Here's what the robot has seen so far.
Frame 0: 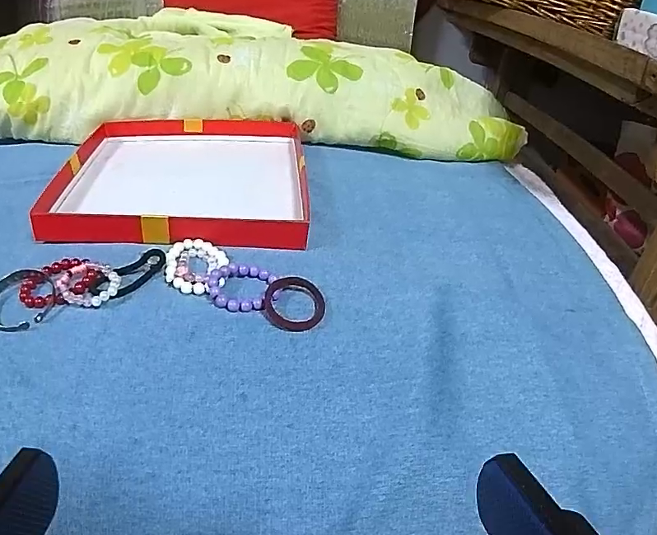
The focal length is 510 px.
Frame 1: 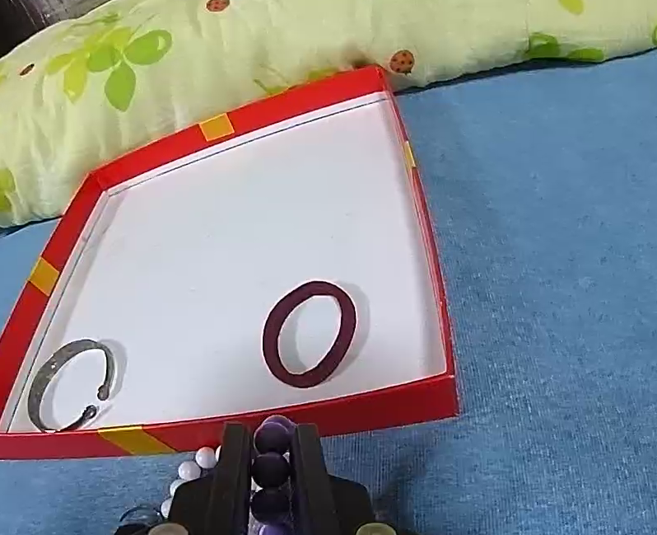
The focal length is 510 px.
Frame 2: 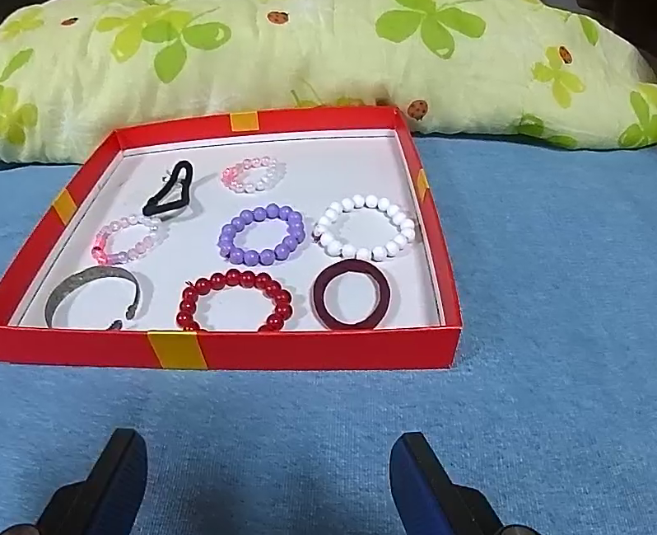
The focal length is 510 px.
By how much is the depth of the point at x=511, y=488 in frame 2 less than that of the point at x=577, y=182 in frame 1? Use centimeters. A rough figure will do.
6 cm
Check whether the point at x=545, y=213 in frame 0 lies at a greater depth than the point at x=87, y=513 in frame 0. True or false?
true
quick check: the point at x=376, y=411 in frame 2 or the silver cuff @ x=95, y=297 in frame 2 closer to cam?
the point at x=376, y=411 in frame 2
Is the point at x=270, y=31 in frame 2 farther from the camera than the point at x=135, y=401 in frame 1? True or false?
true
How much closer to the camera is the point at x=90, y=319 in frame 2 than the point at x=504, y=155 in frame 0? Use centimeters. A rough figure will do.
49 cm
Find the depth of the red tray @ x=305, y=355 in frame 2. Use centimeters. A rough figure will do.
~24 cm
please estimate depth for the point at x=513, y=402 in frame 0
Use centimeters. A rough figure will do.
~36 cm
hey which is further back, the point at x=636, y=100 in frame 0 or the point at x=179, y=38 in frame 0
the point at x=179, y=38 in frame 0
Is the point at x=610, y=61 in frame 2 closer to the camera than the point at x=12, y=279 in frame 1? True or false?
false
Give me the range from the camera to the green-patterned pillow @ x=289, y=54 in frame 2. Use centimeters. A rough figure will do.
~41 cm
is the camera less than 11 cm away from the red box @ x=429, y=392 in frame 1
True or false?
false
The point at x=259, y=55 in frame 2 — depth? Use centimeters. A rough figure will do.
~41 cm
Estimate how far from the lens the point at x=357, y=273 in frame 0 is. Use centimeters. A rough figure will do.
~45 cm
